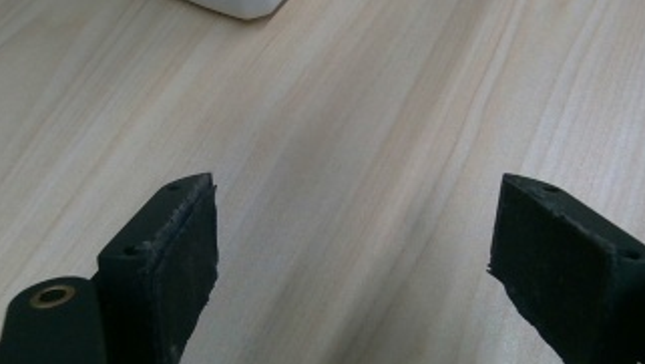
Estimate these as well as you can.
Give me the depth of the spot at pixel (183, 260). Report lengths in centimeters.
8 centimeters.

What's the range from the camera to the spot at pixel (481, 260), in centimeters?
14 centimeters.

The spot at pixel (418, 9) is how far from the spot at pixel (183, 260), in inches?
6 inches.

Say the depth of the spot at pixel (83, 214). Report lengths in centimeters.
15 centimeters.

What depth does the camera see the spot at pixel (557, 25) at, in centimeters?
17 centimeters.

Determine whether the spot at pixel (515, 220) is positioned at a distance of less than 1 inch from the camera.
No.

